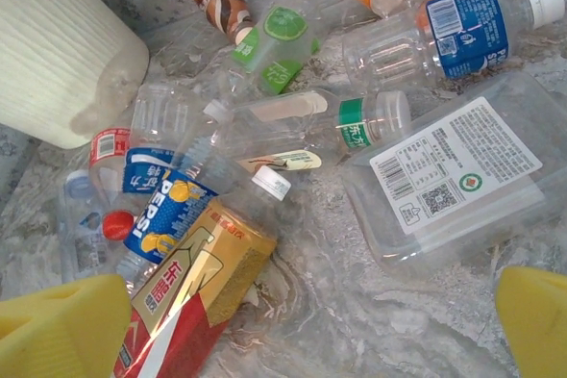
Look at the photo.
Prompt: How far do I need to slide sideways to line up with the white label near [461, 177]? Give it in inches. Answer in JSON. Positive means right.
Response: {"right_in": 3.6}

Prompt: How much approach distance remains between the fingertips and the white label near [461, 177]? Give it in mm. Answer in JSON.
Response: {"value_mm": 124}

